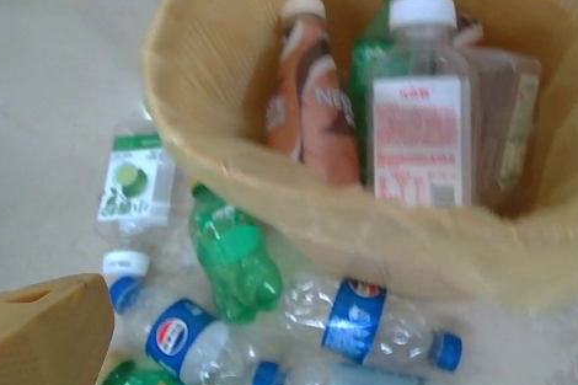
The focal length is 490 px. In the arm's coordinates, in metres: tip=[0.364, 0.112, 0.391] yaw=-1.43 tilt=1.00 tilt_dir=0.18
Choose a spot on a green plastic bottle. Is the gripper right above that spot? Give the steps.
Green plastic bottle: pixel (237, 265)
Spot straight below the gripper: (385, 381)
Offset right in the image: about -0.126 m
Offset up in the image: about 0.091 m
Image right, in the arm's axes = (cos(yaw), sin(yaw)) = (cos(-1.43), sin(-1.43)) = (0.140, -0.990)
Image up, in the arm's axes = (-sin(yaw), cos(yaw)) = (0.990, 0.140)
Move = offset right * image right + offset up * image up = -0.126 * (0.140, -0.990) + 0.091 * (0.990, 0.140) = (0.072, 0.137) m
New position = tip + move = (0.364, 0.112) + (0.072, 0.137) = (0.436, 0.249) m
Length of the move = sqrt(0.072^2 + 0.137^2) = 0.155 m
Lined up (within 0.02 m)? 0.155 >= 0.02, so no
